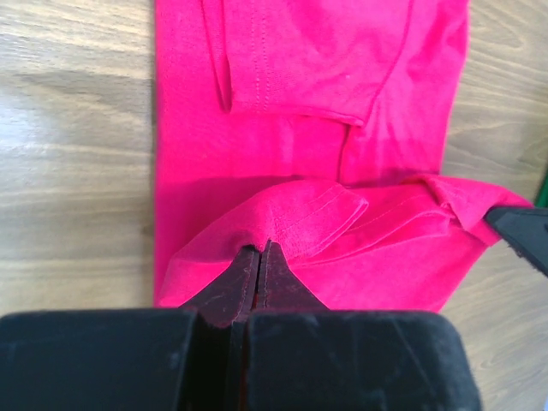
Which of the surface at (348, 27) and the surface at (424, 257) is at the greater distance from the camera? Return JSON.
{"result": "surface at (424, 257)"}
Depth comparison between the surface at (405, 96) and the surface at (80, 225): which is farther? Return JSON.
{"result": "surface at (405, 96)"}
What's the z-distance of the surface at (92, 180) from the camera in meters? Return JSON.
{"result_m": 0.166}
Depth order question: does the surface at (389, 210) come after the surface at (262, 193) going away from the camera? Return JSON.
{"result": true}
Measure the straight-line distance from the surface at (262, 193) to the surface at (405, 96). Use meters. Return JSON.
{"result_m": 0.139}
